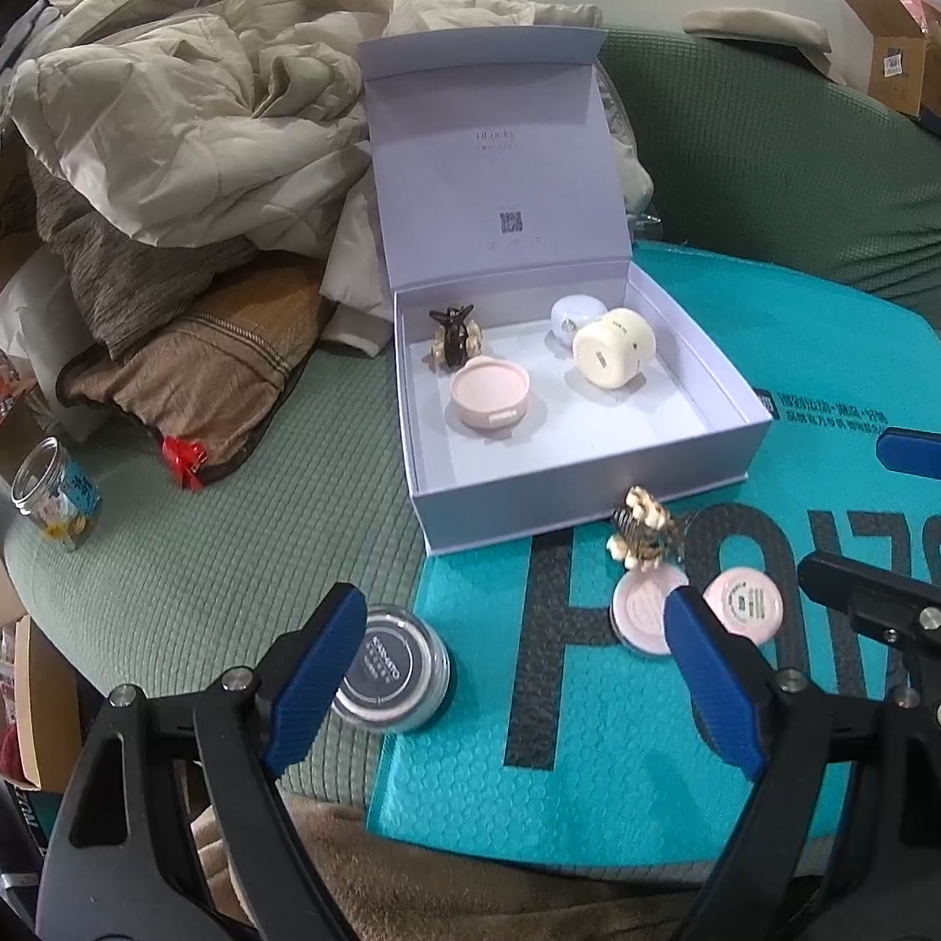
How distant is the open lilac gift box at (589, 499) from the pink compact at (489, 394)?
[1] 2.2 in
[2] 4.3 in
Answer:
2
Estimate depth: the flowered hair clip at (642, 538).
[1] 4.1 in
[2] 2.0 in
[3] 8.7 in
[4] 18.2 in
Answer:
3
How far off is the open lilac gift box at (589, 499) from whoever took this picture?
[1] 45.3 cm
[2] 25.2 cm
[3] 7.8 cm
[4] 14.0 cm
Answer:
2
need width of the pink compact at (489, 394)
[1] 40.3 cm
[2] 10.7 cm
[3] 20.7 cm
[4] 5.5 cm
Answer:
4
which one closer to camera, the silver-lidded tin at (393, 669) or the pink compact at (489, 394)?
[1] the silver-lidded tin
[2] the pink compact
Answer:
1
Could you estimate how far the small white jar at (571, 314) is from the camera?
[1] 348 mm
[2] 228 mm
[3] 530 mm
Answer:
1
